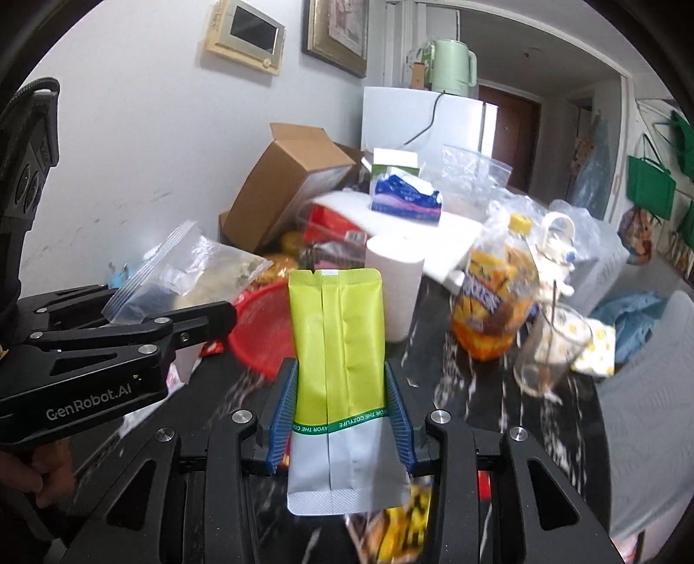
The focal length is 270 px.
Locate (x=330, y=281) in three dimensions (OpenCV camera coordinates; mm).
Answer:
(-5, -7, 132)

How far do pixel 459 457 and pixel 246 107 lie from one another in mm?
653

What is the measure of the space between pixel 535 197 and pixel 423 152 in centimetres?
294.2

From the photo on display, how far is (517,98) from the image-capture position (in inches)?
87.44

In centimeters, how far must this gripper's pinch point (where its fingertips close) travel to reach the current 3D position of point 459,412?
22.3

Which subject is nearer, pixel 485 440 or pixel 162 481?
pixel 162 481

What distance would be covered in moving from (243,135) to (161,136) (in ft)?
0.70

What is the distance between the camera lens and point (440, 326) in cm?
40.1

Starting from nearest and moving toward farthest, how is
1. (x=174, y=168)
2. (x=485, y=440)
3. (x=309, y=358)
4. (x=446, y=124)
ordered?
(x=485, y=440), (x=309, y=358), (x=174, y=168), (x=446, y=124)

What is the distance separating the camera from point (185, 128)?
0.34 meters

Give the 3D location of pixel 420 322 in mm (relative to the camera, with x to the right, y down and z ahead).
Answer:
(123, 42, 405)

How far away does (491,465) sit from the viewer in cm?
6.4

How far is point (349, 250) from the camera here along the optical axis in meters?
0.49

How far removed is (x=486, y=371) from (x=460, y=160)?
1.589 feet

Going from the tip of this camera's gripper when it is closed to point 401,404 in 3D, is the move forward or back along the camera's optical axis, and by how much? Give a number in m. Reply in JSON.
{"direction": "back", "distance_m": 0.039}

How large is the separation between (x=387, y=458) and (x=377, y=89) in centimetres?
109.0

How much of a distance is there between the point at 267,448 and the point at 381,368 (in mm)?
64

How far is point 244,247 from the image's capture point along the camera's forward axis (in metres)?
0.51

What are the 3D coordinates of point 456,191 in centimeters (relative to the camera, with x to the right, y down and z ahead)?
(27.7, -25.4, 56.6)

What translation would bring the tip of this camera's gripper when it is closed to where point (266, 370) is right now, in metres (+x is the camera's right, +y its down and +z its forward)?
(-0.074, 0.036, 0.119)

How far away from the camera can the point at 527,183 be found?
9.107ft

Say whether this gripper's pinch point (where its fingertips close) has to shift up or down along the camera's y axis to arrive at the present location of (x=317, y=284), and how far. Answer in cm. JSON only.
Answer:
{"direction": "up", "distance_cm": 4.2}

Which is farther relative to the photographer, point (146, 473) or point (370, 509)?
point (370, 509)

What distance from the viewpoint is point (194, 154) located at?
0.39 metres

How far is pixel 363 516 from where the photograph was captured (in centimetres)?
16.8

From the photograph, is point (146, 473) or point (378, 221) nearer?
point (146, 473)

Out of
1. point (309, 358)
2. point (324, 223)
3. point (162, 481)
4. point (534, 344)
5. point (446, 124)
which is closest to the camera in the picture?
point (162, 481)
